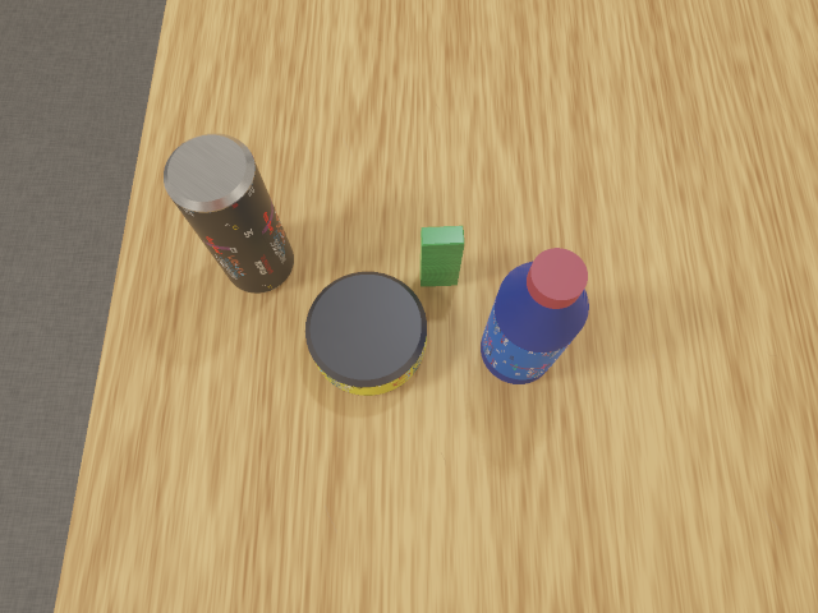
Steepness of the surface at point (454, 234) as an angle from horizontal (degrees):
0
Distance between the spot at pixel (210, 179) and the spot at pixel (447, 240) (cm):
15.1
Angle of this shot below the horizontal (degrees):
70
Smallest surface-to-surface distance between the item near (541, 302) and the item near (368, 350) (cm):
4.0
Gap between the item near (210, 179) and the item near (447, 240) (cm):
9.7
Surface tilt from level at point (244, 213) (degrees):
90
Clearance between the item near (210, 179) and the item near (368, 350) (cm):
3.7
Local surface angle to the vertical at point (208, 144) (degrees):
90
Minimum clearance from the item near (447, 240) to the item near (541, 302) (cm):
3.9
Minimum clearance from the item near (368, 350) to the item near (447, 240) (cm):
1.5
